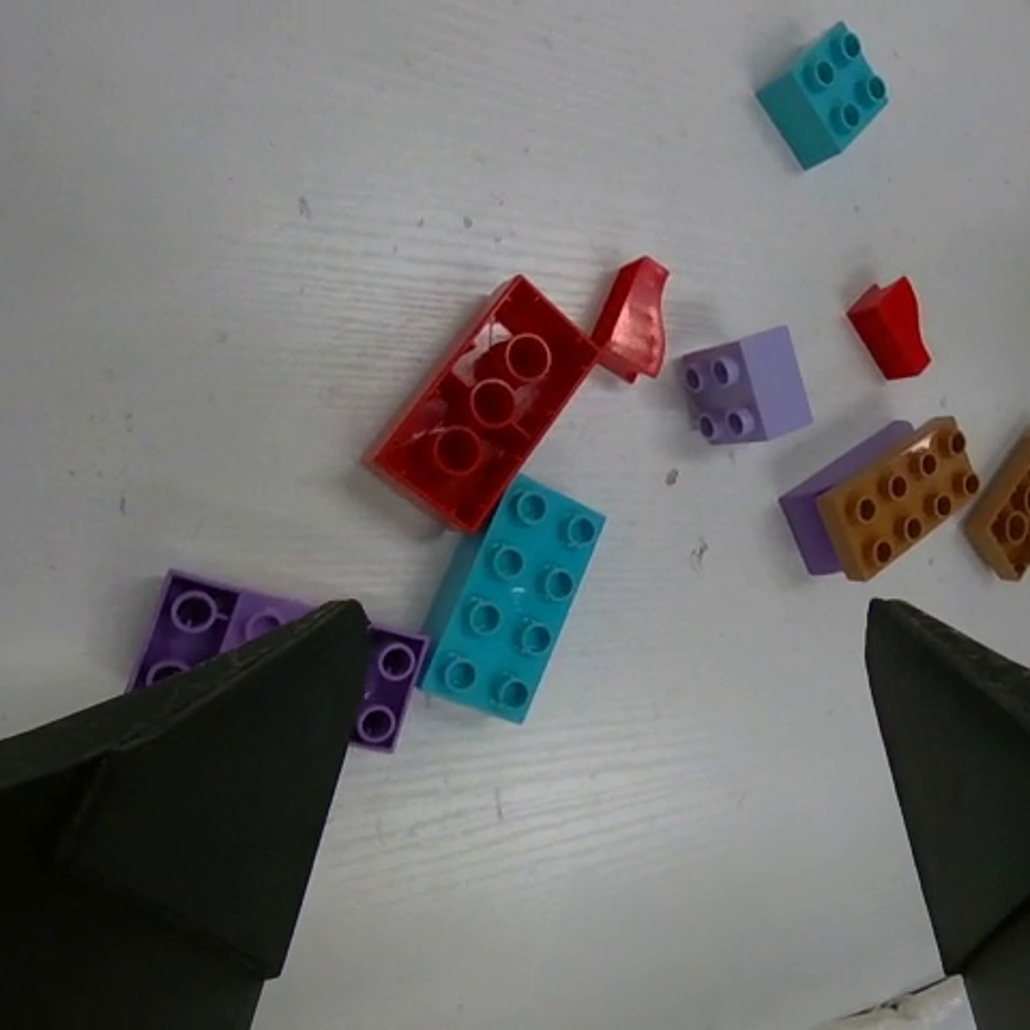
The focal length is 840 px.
### is the lilac brick near (745, 385) left or right of the teal brick near (511, 584) in this picture?
right

### Hey, can you tell me if the lilac brick near (745, 385) is wider than 5 cm?
no

### For reaching the lilac brick near (745, 385), does the teal brick near (511, 584) go up or down in the picture?
up

### For grasp planning: is the width of the teal brick near (511, 584) more than 8 cm?
no

